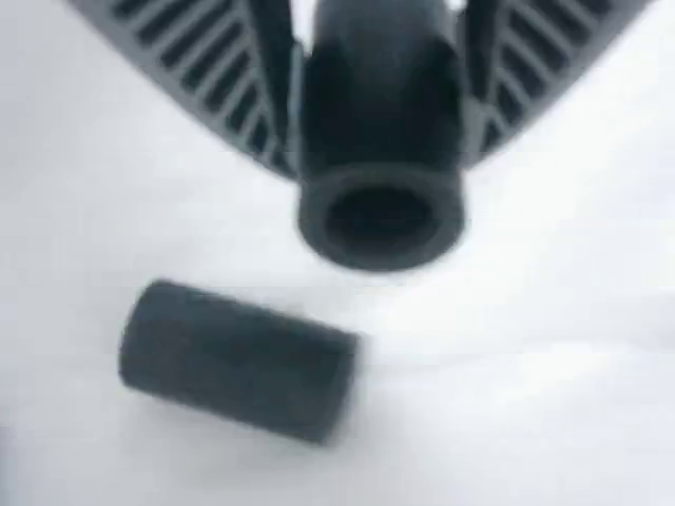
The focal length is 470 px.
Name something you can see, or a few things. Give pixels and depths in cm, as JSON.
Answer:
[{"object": "black sleeve", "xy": [380, 199], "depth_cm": 11.8}]

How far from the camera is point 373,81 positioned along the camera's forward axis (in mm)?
105

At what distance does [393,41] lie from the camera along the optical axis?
0.11 m

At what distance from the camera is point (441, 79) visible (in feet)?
0.35

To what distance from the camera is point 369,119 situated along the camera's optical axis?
0.332 feet

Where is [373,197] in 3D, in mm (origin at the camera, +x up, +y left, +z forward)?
(14, -6, 118)

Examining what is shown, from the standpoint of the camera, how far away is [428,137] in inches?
3.98

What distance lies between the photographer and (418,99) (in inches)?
4.08

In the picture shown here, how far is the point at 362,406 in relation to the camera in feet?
0.64

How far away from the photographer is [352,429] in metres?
0.20

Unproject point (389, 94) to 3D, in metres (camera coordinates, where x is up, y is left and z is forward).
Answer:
(0.034, -0.009, 0.103)
